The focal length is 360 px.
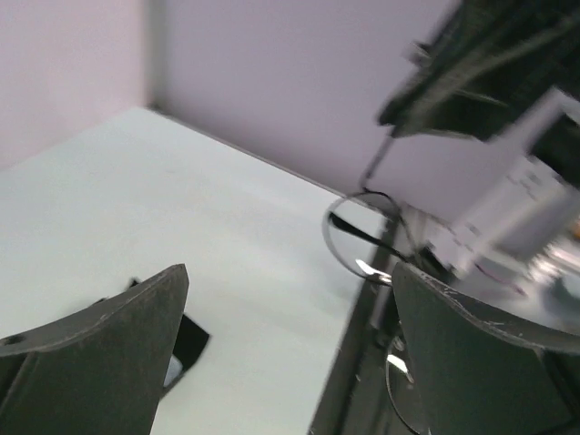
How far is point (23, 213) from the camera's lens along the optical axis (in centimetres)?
61.4

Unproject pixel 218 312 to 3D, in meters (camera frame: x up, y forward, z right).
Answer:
(-0.151, 0.563, -0.113)

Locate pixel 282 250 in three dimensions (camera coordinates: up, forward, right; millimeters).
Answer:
(-64, 685, -14)

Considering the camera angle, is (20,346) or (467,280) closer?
(20,346)

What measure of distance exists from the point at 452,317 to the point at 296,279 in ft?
1.829

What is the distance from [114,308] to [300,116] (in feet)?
2.635

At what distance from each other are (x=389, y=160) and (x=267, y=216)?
0.317m

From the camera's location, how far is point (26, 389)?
0.195 feet

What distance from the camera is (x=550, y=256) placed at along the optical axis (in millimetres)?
848

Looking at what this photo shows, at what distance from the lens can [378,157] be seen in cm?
83.0

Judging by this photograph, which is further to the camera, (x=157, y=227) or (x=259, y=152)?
(x=259, y=152)

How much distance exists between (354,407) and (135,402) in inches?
18.83

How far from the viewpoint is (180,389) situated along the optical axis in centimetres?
47.1

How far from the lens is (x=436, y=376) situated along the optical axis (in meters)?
0.103

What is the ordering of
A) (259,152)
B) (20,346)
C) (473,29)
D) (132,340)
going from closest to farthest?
1. (20,346)
2. (132,340)
3. (473,29)
4. (259,152)

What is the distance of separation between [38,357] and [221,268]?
57.1cm

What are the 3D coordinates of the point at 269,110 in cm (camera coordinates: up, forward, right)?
(26.2, 87.4, -5.1)

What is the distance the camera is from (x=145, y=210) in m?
0.680

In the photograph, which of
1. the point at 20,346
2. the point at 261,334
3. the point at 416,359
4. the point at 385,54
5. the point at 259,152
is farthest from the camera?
the point at 259,152

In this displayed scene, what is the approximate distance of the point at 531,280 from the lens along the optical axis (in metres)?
0.776

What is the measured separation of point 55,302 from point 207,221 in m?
0.280

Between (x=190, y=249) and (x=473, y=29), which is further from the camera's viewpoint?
(x=190, y=249)

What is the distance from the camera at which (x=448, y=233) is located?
53.0cm
